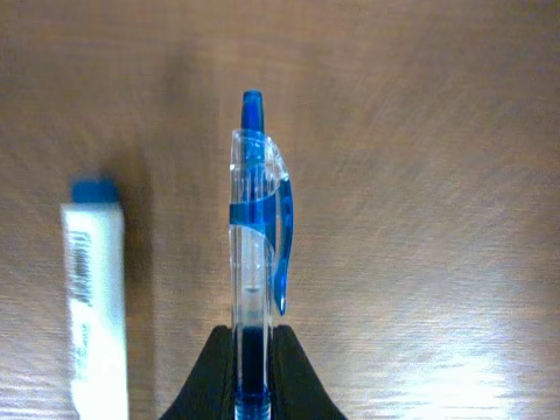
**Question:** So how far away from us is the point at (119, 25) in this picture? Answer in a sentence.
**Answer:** The distance from the camera to the point at (119, 25) is 11.9 cm.

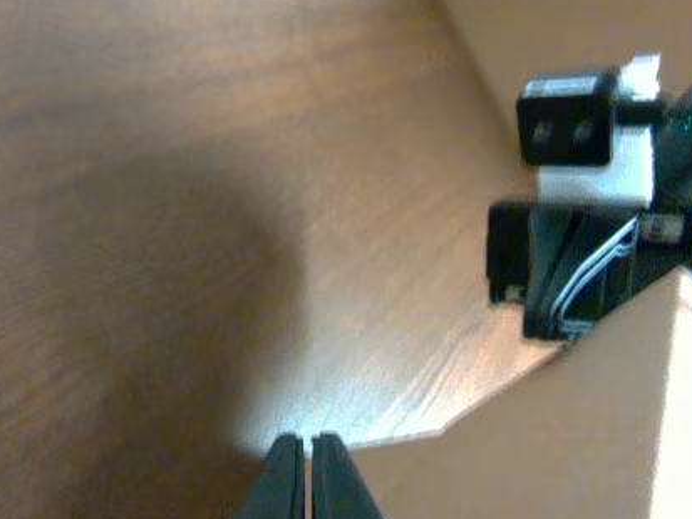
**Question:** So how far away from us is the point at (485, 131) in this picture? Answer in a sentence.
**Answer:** The distance from the camera to the point at (485, 131) is 78.3 cm.

